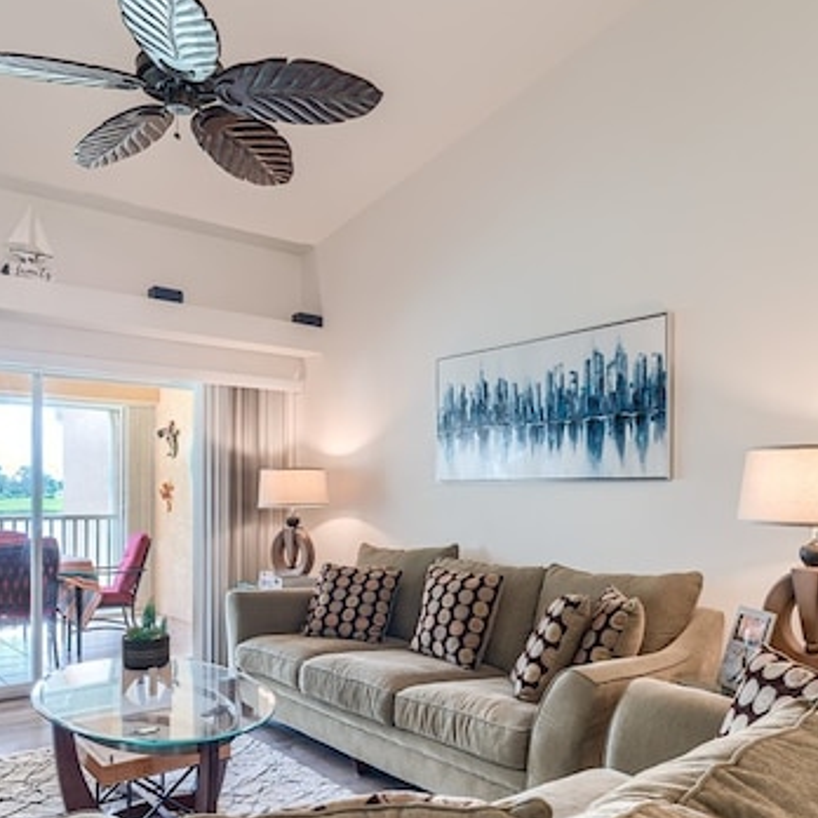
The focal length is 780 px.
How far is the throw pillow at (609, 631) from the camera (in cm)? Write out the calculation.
Edge pixels: (610, 587), (610, 661)
True size ≈ 27.4 cm
Size in the image = 661 - 587 = 74 px
Depth = focal length * true size / size in the image = 780 * 27.4 / 74 = 288.8 cm
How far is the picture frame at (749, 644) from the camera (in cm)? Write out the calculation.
Edge pixels: (759, 609), (730, 693)
True size ≈ 32.5 cm
Size in the image = sqrt((759 - 730)^2 + (693 - 609)^2) = 89 px
Depth = focal length * true size / size in the image = 780 * 32.5 / 89 = 284.8 cm
